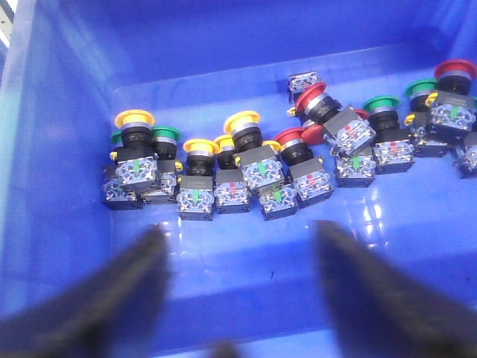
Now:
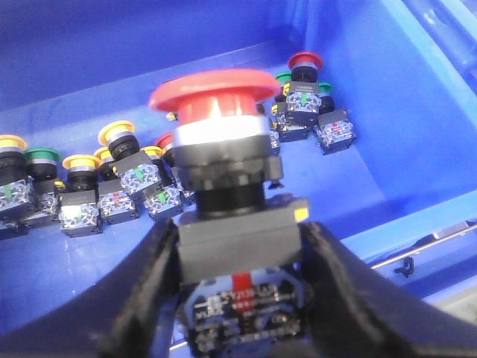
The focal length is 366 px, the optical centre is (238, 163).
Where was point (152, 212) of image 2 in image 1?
[266, 209]
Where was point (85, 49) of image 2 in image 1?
[220, 33]
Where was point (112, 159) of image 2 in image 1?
[232, 148]
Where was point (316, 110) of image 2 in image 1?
[468, 128]
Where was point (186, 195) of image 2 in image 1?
[303, 197]
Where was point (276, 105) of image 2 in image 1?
[414, 115]
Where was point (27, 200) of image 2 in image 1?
[152, 177]
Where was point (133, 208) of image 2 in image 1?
[247, 202]
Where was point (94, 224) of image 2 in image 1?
[208, 211]
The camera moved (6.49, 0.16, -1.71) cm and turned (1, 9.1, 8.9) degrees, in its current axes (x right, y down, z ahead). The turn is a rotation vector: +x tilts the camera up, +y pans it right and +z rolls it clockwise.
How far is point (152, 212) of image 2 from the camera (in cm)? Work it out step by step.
Match in image 1: (266, 209)
Lens distortion: small
With the camera's turn undone = (266, 209) rotated by (-1, -9.1, -8.9) degrees = (215, 215)
Shift in x = 215 - 152 = 63 px
Pixels from centre = 215 - 238 = -23 px
Depth = (focal length · move right - pixels from centre · move ahead) / shift = (366 · 6.49 - (-23) · (-1.71)) / 63 = (2375.34 - 39.33) / 63 = 2336.01 / 63 = 37.1 cm
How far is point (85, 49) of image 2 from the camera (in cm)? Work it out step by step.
Match in image 1: (220, 33)
Lens distortion: small
With the camera's turn undone = (220, 33) rotated by (-1, -9.1, -8.9) degrees = (141, 46)
Shift in x = 141 - 85 = 56 px
Pixels from centre = 141 - 238 = -97 px
Depth = (focal length · move right - pixels from centre · move ahead) / shift = (366 · 6.49 - (-97) · (-1.71)) / 56 = (2375.34 - 165.87) / 56 = 2209.47 / 56 = 39.5 cm
